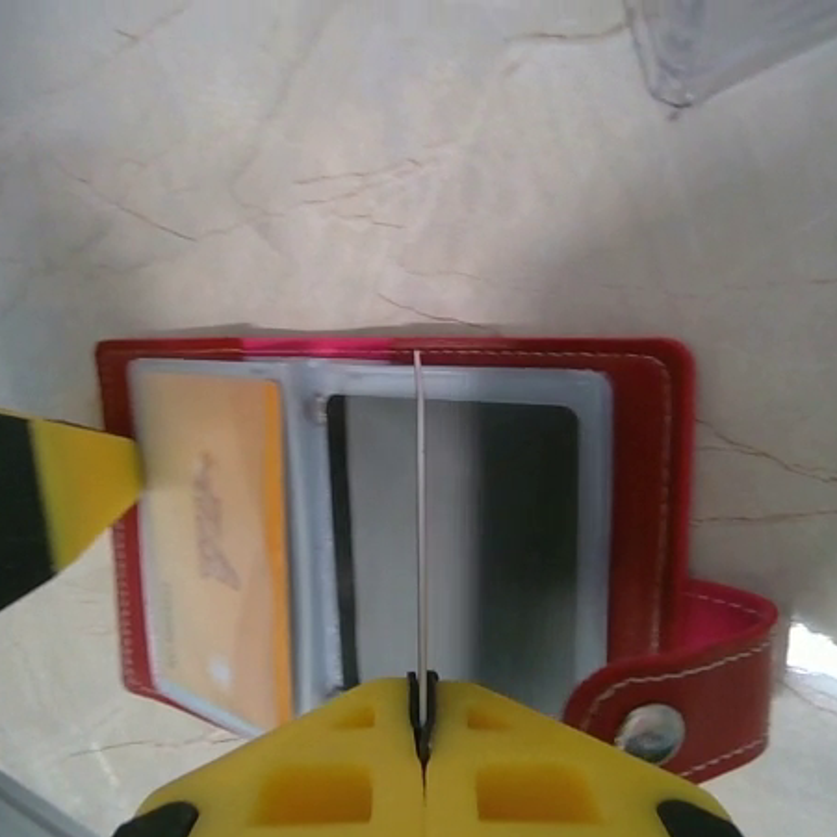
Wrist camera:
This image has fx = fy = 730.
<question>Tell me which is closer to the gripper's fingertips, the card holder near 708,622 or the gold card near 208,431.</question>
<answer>card holder</answer>
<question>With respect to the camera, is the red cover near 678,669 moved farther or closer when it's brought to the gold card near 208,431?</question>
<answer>farther</answer>
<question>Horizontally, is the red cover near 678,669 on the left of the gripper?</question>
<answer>No</answer>
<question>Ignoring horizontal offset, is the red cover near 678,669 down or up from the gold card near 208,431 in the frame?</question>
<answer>down</answer>
